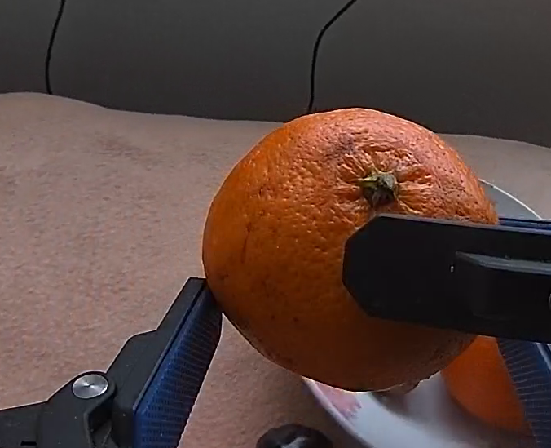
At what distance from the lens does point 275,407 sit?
0.193 m

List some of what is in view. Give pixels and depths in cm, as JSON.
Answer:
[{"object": "large orange", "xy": [319, 257], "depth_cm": 9.6}, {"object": "pink cloth", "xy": [2, 200], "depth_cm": 21.8}]

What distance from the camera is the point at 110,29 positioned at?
0.376 meters

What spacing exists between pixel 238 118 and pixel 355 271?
1.293 ft

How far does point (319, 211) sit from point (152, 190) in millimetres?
170

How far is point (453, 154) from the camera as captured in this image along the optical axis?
11.1cm

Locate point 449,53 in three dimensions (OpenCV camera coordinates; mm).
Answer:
(171, -169, 456)

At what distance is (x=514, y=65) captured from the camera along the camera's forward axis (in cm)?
48.4

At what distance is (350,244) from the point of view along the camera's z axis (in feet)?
0.289

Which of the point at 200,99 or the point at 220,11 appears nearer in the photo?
the point at 220,11

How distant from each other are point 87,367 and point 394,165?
0.478ft

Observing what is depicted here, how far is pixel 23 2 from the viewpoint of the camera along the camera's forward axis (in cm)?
34.2

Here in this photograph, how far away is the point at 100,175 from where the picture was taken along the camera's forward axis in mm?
248

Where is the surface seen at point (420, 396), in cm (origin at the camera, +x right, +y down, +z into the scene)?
(6.0, 7.6, 20.2)

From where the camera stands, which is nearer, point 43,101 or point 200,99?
point 43,101

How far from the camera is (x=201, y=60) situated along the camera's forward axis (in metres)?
0.414

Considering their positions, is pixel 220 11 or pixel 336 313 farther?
pixel 220 11

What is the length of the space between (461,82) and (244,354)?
1.326 feet
